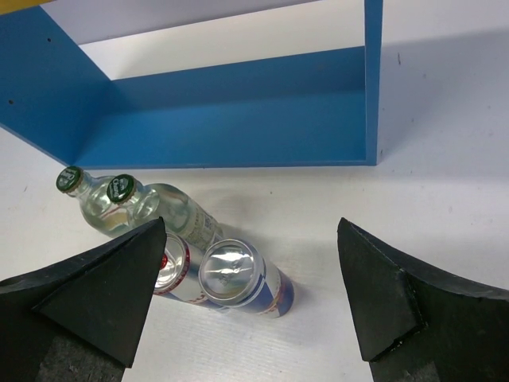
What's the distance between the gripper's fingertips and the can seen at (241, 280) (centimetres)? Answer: Roughly 9.6 centimetres.
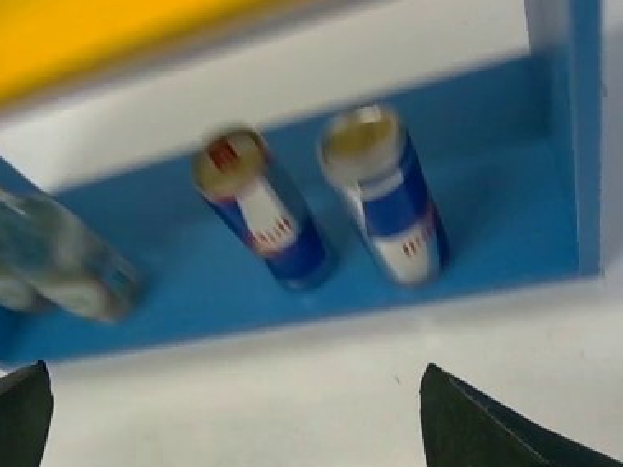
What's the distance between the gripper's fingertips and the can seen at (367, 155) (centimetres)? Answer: Roughly 23.3 centimetres.
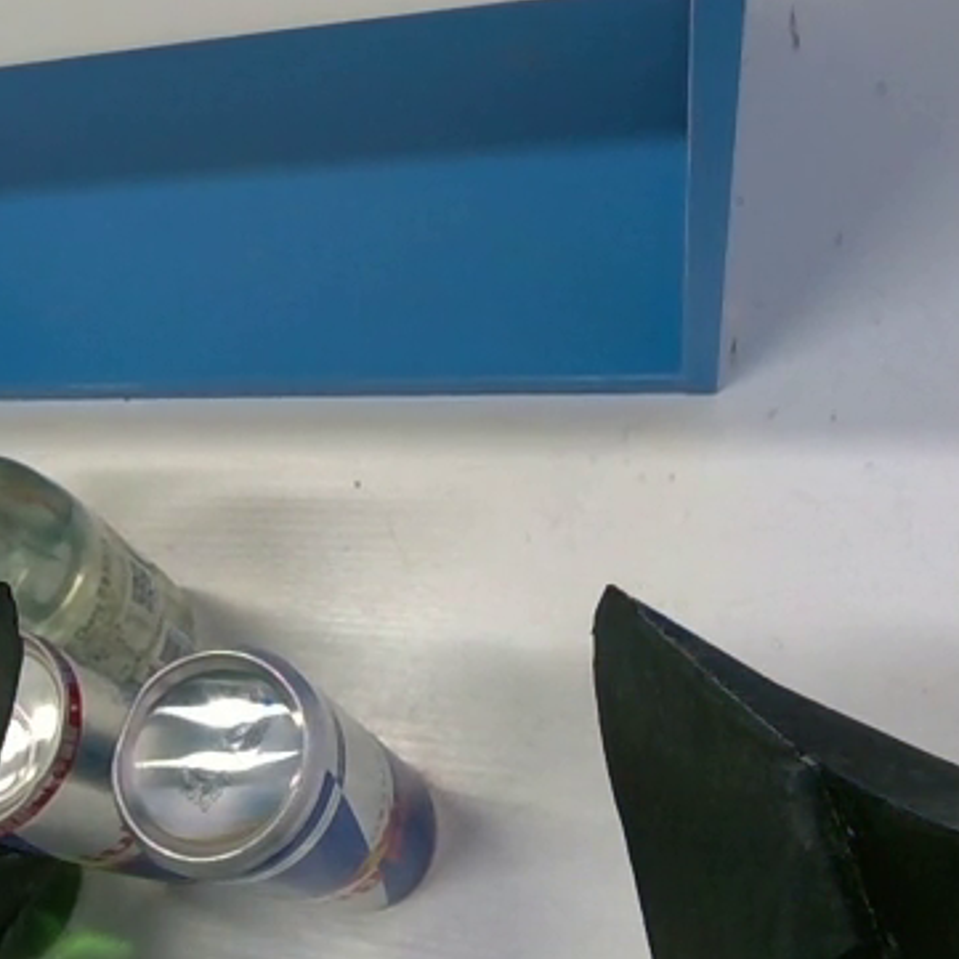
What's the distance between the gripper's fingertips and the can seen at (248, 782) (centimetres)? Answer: Roughly 8.8 centimetres.
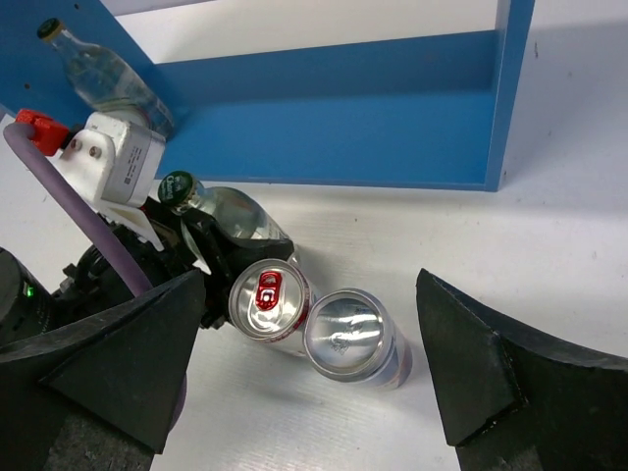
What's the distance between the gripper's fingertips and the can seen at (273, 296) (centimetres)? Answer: Roughly 9.1 centimetres.
